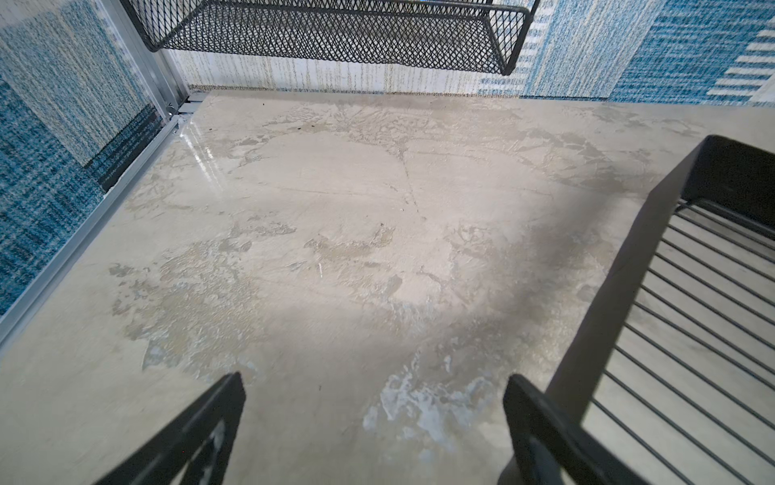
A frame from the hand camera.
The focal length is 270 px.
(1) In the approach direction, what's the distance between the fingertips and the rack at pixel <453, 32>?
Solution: 27.4 centimeters
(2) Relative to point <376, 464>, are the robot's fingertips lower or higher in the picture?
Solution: Higher
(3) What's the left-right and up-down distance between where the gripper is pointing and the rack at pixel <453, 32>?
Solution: Right by 8.9 centimeters, then up by 13.6 centimeters
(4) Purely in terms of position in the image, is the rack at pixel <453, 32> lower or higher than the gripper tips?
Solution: Higher
